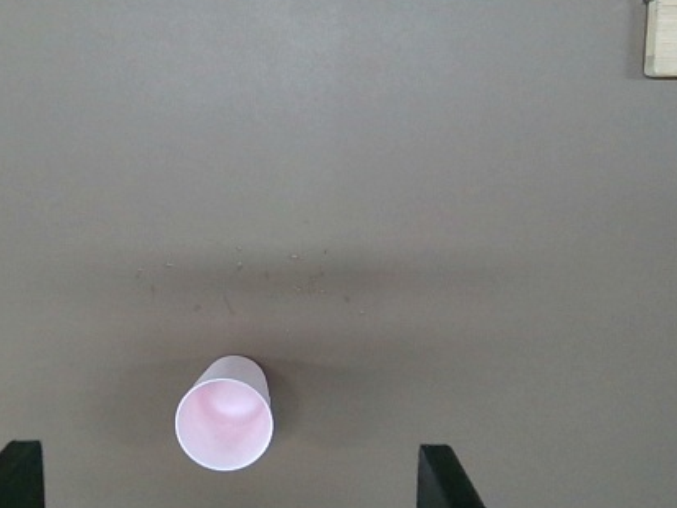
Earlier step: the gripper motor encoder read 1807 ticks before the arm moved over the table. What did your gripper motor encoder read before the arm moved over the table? 1807 ticks
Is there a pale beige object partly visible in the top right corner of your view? Yes, a pale beige object is partly visible in the top right corner.
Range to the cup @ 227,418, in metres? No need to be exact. Around 0.55 m.
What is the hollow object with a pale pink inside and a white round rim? A cup
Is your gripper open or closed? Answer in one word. Open
